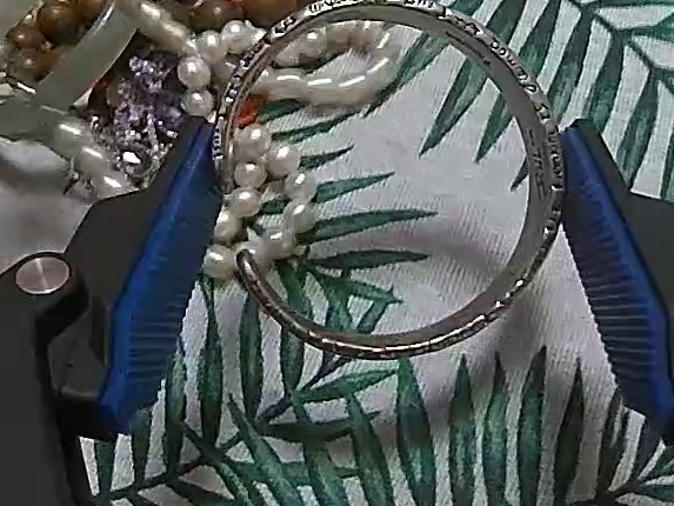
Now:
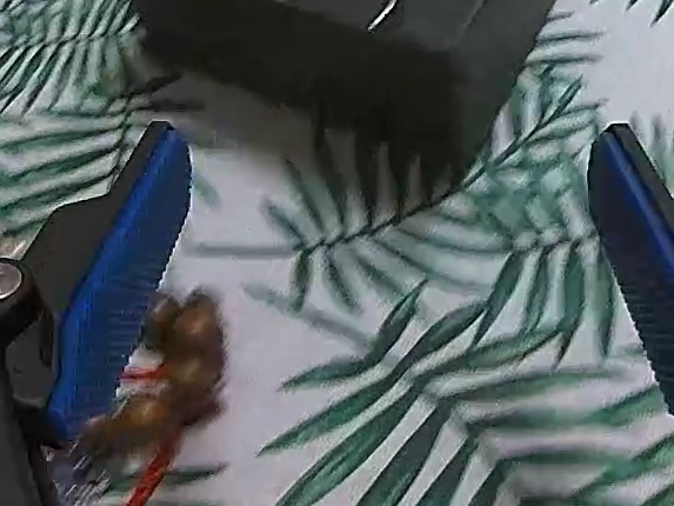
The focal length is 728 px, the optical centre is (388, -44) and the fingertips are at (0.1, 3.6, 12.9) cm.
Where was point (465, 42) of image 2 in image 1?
out of view
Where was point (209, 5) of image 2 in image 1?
out of view
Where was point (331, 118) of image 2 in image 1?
out of view
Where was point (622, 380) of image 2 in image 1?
out of view
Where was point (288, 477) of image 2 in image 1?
[400, 49]
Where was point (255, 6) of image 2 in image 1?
out of view
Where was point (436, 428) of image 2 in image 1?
out of view
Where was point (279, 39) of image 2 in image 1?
out of view
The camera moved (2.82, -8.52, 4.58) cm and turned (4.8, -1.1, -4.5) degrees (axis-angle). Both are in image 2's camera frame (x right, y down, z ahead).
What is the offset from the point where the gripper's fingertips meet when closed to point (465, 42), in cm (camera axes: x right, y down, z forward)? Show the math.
Match in image 1: out of view, so can't triangulate
Depth by eye ≈ 16.8 cm
Right of the camera = (x − centre x) × depth / focal length = (465 − 388) × 16.8 / 728 = 1.8 cm
Down from the camera = (y − centre y) × depth / focal length = (42 − (-44)) × 16.8 / 728 = 2.0 cm
From the fingertips = (right, down, depth) − fingertips = (1.8, 2.0, 16.8) − (0.1, 3.6, 12.9) = (1.7, -1.6, 3.9) cm
Is that point where the fingertips would close? no
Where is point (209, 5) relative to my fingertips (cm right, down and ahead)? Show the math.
Match in image 1: out of view, so can't triangulate
Depth by eye ≈ 20.6 cm
Right of the camera = (x − centre x) × depth / focal length = (209 − 388) × 20.6 / 728 = -5.1 cm
Down from the camera = (y − centre y) × depth / focal length = (5 − (-44)) × 20.6 / 728 = 1.4 cm
From the fingertips = (right, down, depth) − fingertips = (-5.1, 1.4, 20.6) − (0.1, 3.6, 12.9) = (-5.2, -2.2, 7.7) cm
Is that point where the fingertips would close? no
